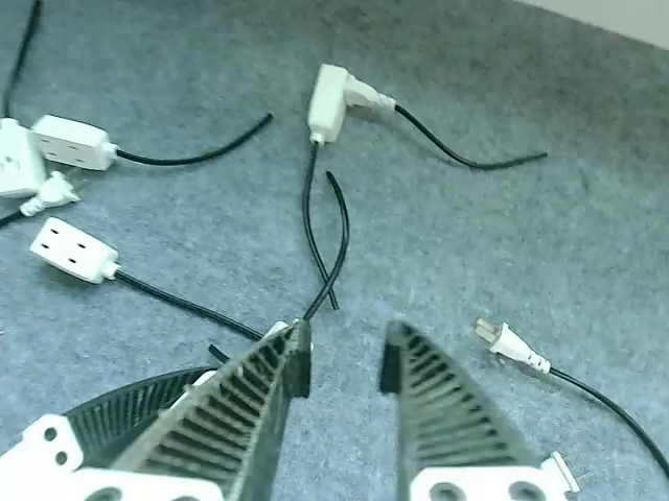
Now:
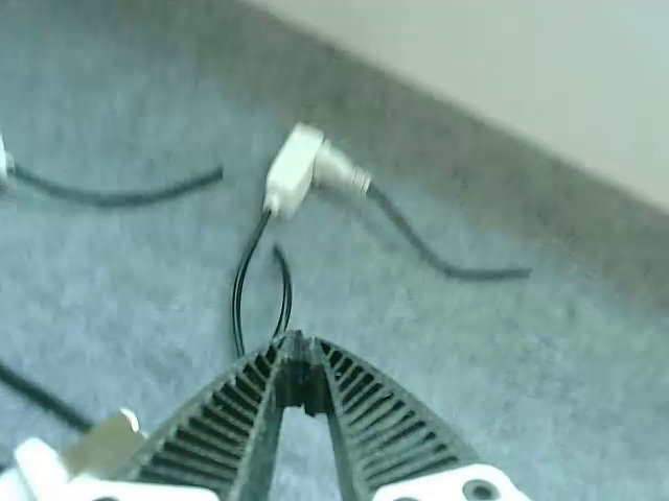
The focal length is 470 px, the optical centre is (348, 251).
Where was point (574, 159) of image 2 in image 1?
[594, 24]
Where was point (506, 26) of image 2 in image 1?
out of view
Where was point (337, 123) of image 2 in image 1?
[360, 40]
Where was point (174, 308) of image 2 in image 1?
[264, 236]
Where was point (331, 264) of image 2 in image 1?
[375, 178]
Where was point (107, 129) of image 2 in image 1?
[173, 96]
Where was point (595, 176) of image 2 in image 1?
[616, 39]
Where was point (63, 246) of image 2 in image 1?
[174, 203]
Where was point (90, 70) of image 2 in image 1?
[142, 40]
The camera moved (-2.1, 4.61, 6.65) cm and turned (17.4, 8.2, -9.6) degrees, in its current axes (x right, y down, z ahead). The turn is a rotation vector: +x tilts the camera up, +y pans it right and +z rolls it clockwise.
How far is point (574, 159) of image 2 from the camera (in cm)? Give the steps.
Same point in image 1: (594, 24)
Lens distortion: small
Without the rotation = (594, 24) rotated by (-17.4, -8.2, 9.6) degrees = (517, 221)
Disparity in y = 221 - 159 = 62 px
Pixels from centre = 221 - 251 = -30 px
Depth = (focal length × move down - pixels from centre × move ahead) / disparity = (470 × 4.61 - (-30) × 6.65) / 62 = (2166.7 - (-199.5)) / 62 = 2366.2 / 62 = 38.2 cm
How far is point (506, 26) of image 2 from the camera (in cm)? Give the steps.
Same point in image 1: out of view, so can't triangulate
Estimated depth ≈ 34.6 cm
